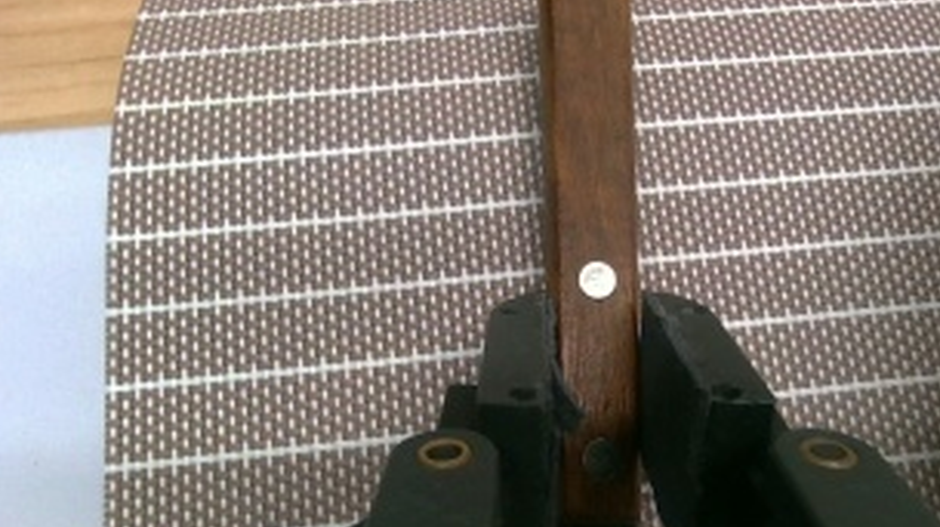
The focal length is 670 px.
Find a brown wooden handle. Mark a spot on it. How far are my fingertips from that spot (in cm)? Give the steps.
Where the fingertips would meet: at (587, 354), depth ≈ 11.2 cm
Brown wooden handle: at (587, 112), depth ≈ 9.8 cm
Forward = object depth − fingertip depth = 9.8 − 11.2 = -1.4 cm
Right of the fingertips ≈ -0.1 cm
Down from the fingertips ≈ -3.6 cm
Total distance = √(forward² + right² + down²) = √((-1.4)² + (-0.1)² + (-3.6)²) = 3.9 cm
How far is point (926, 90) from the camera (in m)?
0.13
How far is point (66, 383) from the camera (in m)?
0.11
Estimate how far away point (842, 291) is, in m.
0.12
